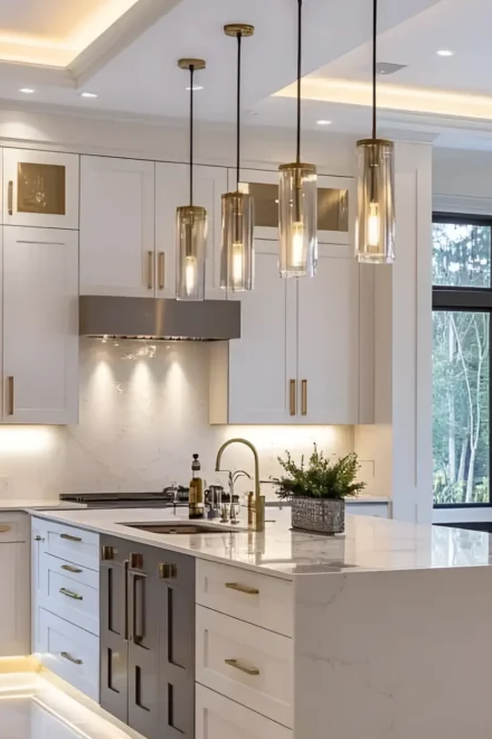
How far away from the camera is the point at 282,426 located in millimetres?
7436

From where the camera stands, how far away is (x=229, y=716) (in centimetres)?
386

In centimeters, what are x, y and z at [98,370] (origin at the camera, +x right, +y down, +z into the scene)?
(-83, 0, 707)

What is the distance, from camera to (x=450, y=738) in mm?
3644

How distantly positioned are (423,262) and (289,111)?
122cm

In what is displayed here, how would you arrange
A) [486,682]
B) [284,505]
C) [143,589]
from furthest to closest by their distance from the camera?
[284,505], [143,589], [486,682]

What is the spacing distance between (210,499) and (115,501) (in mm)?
1399

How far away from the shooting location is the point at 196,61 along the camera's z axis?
229 inches

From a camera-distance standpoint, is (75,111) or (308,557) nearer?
(308,557)

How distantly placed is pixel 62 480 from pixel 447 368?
268 cm

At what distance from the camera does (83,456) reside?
7.04 metres

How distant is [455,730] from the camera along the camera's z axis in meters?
3.65

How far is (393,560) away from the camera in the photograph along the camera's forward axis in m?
3.78

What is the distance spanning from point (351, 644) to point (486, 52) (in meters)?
3.82

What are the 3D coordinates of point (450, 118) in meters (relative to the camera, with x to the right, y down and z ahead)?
(1.16, -1.43, 7.18)

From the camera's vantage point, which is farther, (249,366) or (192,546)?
(249,366)

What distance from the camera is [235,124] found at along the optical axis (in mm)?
7075

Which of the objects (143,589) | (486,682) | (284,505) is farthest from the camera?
(284,505)

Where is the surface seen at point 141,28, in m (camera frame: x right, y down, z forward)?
(-0.44, -1.44, 5.42)

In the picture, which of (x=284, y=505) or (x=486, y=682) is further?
(x=284, y=505)

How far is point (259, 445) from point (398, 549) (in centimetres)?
334

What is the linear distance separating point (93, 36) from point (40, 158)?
83 cm

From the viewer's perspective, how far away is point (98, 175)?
22.4ft
